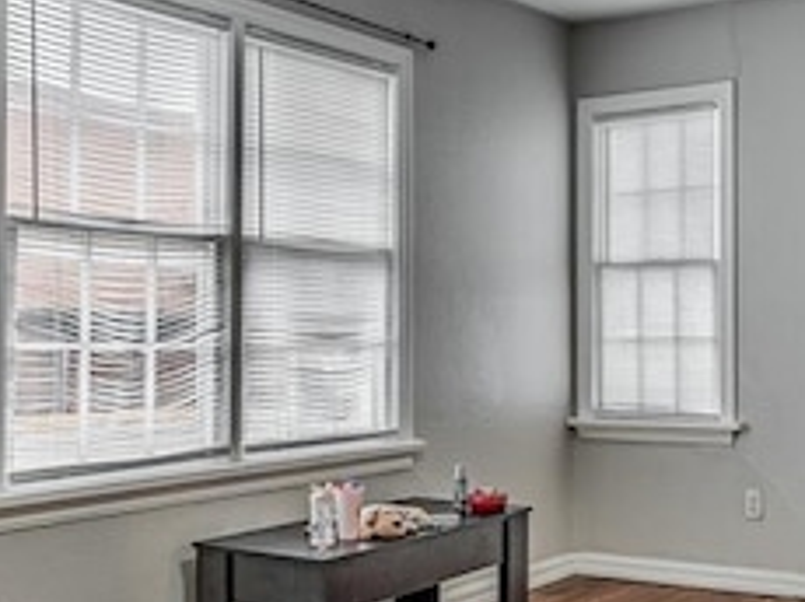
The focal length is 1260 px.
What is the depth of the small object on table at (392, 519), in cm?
397.1
